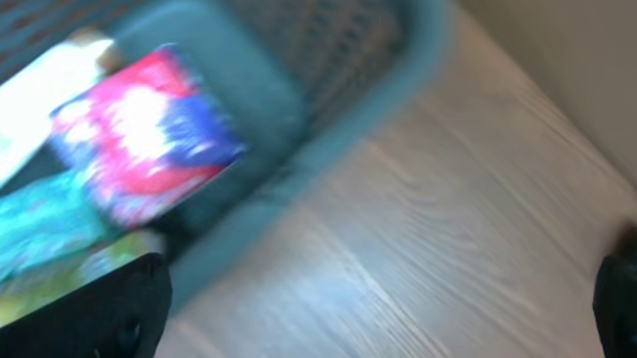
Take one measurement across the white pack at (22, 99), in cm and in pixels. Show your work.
Physical span ≈ 5.6 cm
Edge pixels: (5, 82), (50, 128)
Span in the image = √((50 − 5)² + (128 − 82)²) = 64 px
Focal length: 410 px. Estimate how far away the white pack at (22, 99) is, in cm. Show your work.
Distance = focal length × physical span / span in the image = 410 × 5.6 / 64 = 35.9 cm
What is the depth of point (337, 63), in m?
0.375
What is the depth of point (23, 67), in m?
0.366
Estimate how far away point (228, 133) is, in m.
0.390
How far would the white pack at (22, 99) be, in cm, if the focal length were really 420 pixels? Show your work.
Distance = focal length × physical span / span in the image = 420 × 5.6 / 64 = 36.8 cm
